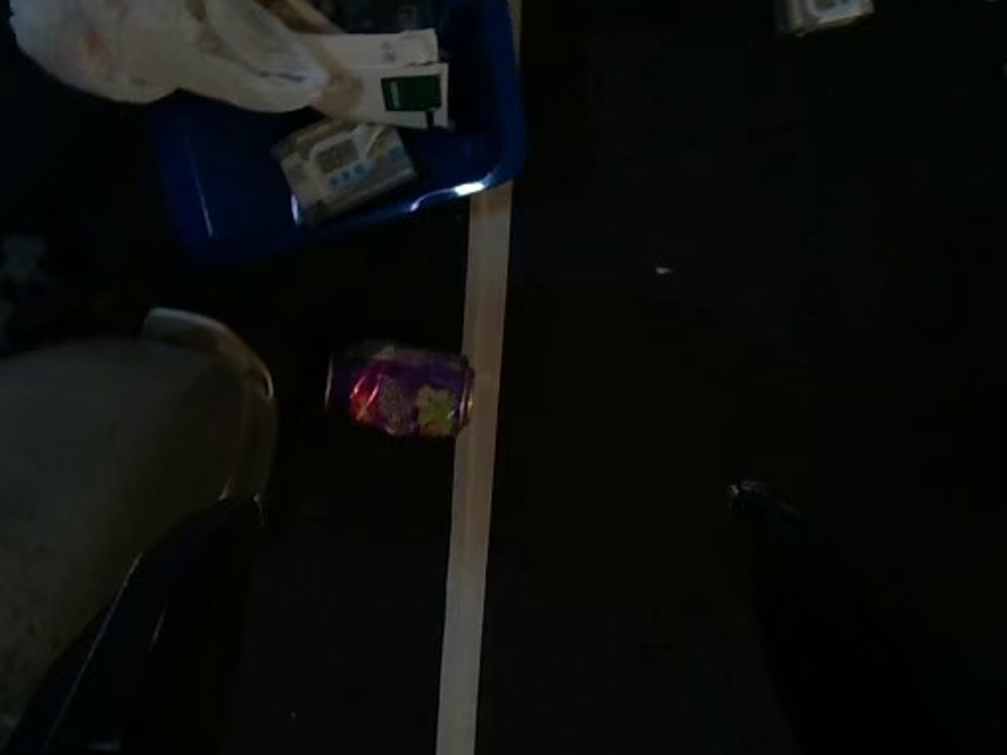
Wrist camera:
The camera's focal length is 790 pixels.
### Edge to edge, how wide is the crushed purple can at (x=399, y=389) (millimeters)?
The crushed purple can at (x=399, y=389): about 65 millimeters.

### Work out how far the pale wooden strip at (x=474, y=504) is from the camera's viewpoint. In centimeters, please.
Maybe 62.7 centimeters.

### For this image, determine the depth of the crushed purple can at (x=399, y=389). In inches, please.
About 22.3 inches.

